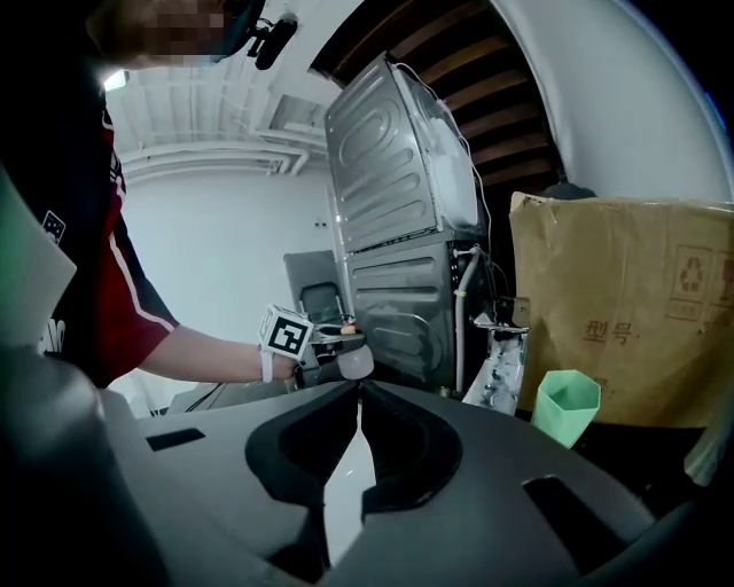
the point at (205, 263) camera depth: 1.39 m.
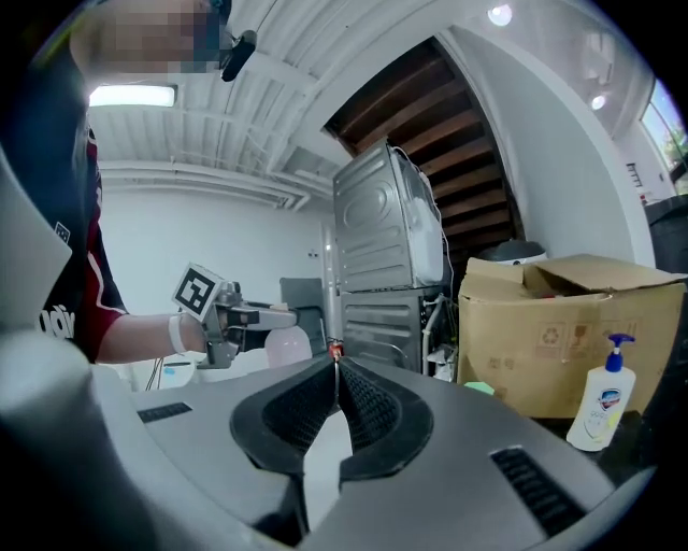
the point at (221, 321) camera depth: 0.21 m.
